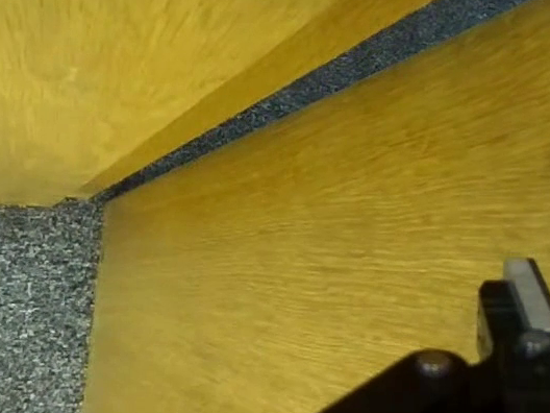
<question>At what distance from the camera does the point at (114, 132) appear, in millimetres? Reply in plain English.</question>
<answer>The depth of the point at (114, 132) is 453 mm.</answer>
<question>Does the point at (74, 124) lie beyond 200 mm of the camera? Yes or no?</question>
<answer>Yes.</answer>
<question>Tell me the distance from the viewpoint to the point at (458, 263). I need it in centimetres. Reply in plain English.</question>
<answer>In camera coordinates, the point at (458, 263) has a depth of 28.0 cm.</answer>
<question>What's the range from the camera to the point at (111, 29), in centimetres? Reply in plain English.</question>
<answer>In this image, the depth of the point at (111, 29) is roughly 26.0 cm.</answer>
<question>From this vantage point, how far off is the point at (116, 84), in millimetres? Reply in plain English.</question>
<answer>From the viewpoint of this photo, the point at (116, 84) is 337 mm away.</answer>
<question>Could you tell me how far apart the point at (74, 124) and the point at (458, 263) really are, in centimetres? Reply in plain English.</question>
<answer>Straight-line distance, the point at (74, 124) to the point at (458, 263): 24.8 cm.</answer>
